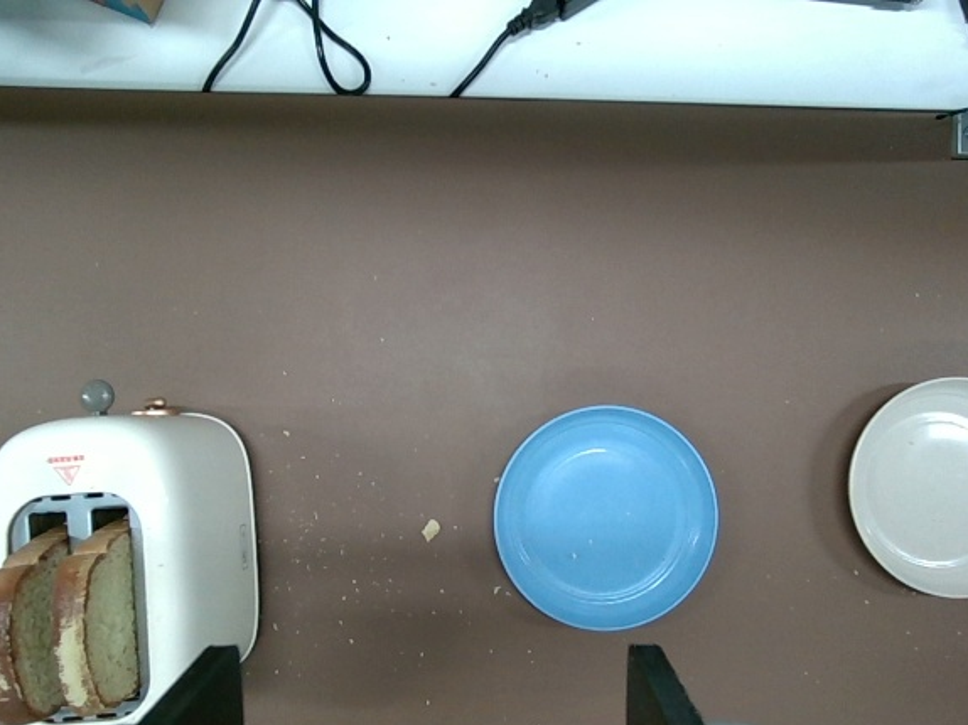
Which sits nearest the claw tips: the bread @ (x=12, y=622) or the blue plate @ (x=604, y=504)? The bread is nearer.
In which lateral direction, left or right, does the white toaster sit relative to the gripper? Looks like left.
Give the along-axis distance from the fingertip plane to the white toaster. 10.9 inches forward.
